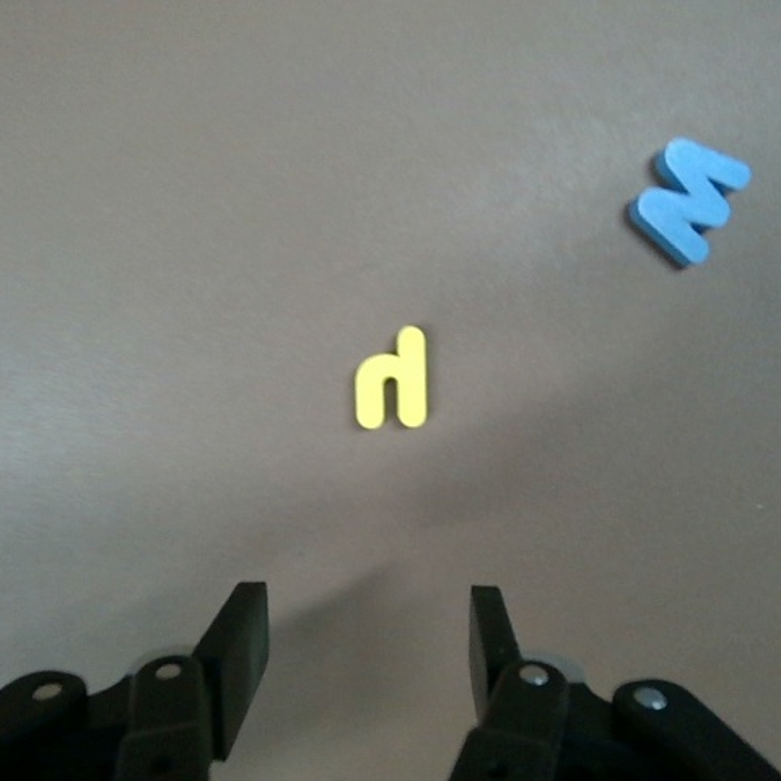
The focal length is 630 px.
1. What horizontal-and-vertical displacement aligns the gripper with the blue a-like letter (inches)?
4.1 right, then 4.7 up
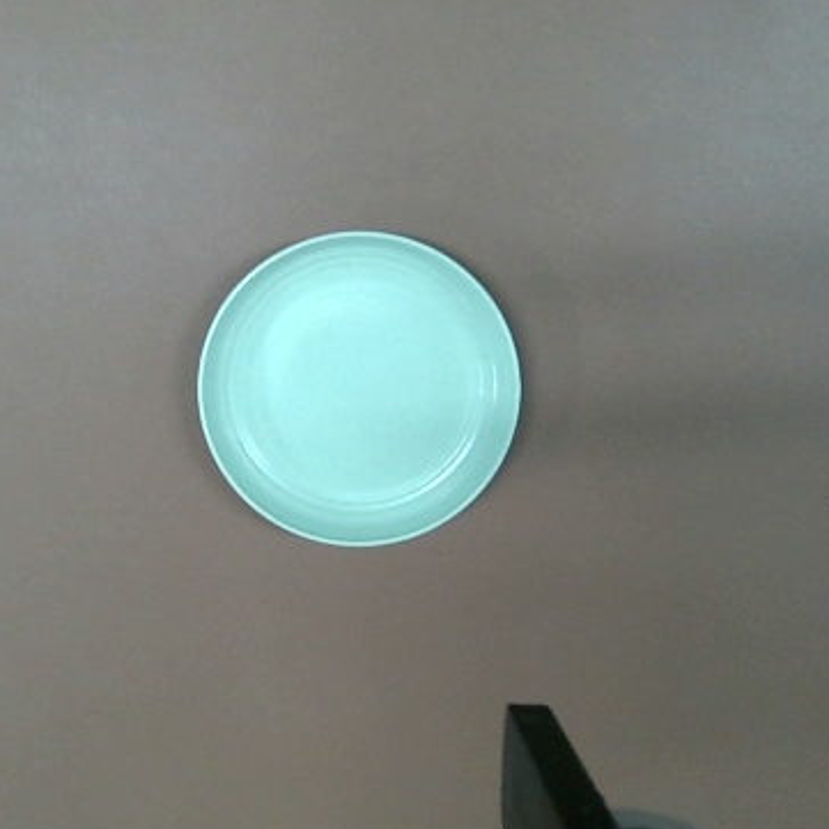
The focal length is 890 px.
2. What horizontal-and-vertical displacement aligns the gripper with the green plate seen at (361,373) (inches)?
2.0 right, then 2.0 up
